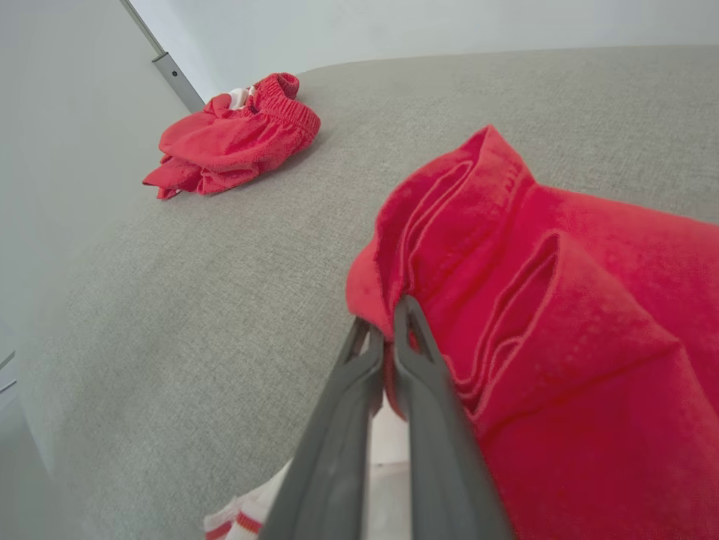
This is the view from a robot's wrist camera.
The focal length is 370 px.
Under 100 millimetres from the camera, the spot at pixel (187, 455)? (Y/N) N
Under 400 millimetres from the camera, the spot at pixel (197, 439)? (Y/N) Y
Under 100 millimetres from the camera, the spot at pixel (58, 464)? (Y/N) N
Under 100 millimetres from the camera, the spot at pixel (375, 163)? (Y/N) N
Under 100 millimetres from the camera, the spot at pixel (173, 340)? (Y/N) N
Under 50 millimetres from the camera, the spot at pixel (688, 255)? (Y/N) N
